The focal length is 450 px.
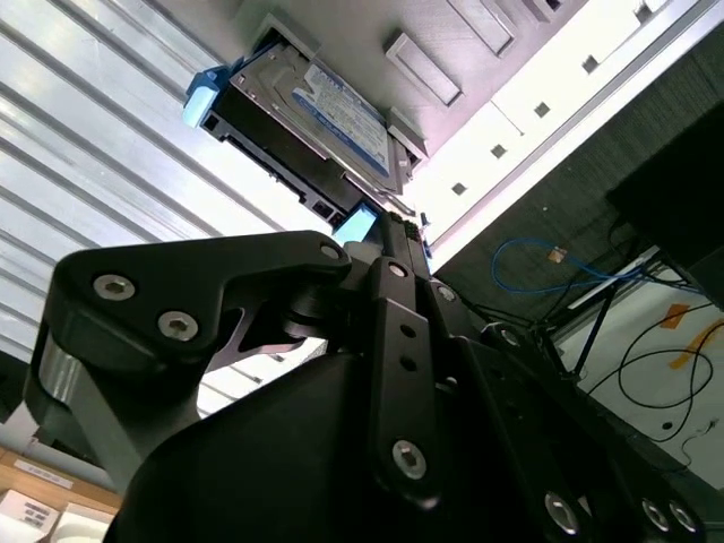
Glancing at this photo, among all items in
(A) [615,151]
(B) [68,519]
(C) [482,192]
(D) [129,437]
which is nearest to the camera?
(D) [129,437]

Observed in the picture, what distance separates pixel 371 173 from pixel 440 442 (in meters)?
0.14

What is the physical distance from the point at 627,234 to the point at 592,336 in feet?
1.22

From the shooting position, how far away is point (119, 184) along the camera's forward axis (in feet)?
1.13

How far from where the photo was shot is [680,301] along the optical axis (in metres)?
1.23

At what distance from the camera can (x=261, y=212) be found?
0.36 metres

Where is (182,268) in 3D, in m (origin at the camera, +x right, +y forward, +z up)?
(-0.034, 0.086, 0.000)

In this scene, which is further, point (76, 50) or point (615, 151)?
point (615, 151)

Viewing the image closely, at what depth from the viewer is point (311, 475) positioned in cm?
6.3

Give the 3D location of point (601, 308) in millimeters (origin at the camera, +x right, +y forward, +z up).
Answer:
(685, 1270, -111)

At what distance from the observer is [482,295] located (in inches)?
55.13

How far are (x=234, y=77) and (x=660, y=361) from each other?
1575mm

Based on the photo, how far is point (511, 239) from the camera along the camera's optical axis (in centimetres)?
128.7

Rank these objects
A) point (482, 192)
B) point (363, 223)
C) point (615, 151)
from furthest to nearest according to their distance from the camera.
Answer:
point (615, 151), point (482, 192), point (363, 223)

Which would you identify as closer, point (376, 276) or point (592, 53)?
point (376, 276)

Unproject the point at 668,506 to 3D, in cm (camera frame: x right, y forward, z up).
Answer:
(5.5, 7.9, -4.2)

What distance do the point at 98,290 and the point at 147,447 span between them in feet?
0.09

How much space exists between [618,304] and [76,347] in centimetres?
140.3

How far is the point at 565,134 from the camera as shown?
0.32 metres

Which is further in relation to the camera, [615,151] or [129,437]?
[615,151]

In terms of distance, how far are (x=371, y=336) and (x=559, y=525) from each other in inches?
1.79

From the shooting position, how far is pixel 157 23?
285 millimetres

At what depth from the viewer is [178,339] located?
7.2 cm
